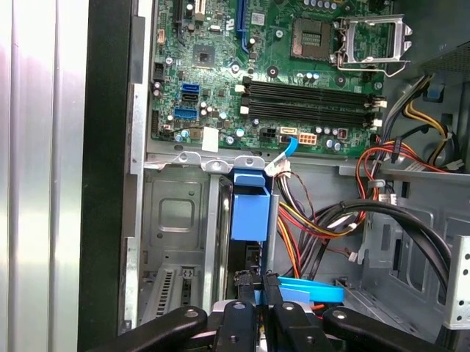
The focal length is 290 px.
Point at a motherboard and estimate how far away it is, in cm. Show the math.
Location: (245, 69)
Edge pixels: (153, 64), (382, 79)
Apparent span = √((382 - 153)² + (79 - 64)²) = 229 px
Actual span ≈ 24.3 cm
Depth = focal length · actual span / apparent span = 290 · 24.3 / 229 = 30.8 cm
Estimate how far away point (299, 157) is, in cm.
31.9
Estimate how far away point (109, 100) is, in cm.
13.5
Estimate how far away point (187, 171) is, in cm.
31.0
